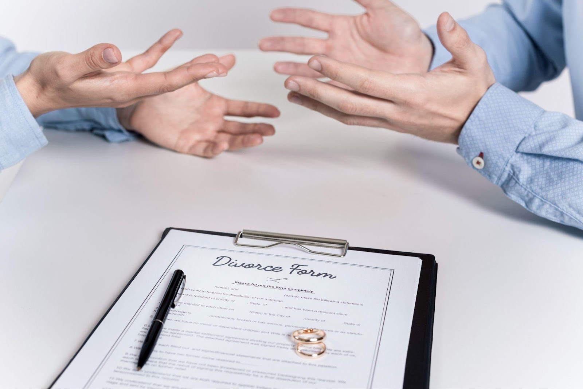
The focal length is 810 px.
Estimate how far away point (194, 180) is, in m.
0.833
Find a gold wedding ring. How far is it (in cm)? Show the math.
Location: (309, 336)
Endpoints: (291, 335), (325, 336)
Size in the image = √((325 − 291)² + (336 − 335)²) = 34 px
True size ≈ 2.4 cm
Distance = focal length × true size / size in the image = 810 × 2.4 / 34 = 57.2 cm
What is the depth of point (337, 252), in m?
0.671
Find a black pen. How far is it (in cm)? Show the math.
Location: (161, 317)
Endpoints: (137, 370), (182, 271)
Size in the image = √((182 − 137)² + (370 − 271)²) = 109 px
True size ≈ 7.8 cm
Distance = focal length × true size / size in the image = 810 × 7.8 / 109 = 58.0 cm
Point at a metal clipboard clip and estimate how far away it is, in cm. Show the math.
Location: (293, 241)
Endpoints: (237, 236), (347, 247)
Size in the image = √((347 − 237)² + (247 − 236)²) = 111 px
True size ≈ 9.3 cm
Distance = focal length × true size / size in the image = 810 × 9.3 / 111 = 67.9 cm
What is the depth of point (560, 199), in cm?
71.7
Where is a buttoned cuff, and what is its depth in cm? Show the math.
Location: (496, 130)
Endpoints: (476, 170), (516, 93)
Size in the image = √((516 − 476)² + (170 − 93)²) = 87 px
True size ≈ 8.2 cm
Distance = focal length × true size / size in the image = 810 × 8.2 / 87 = 76.3 cm
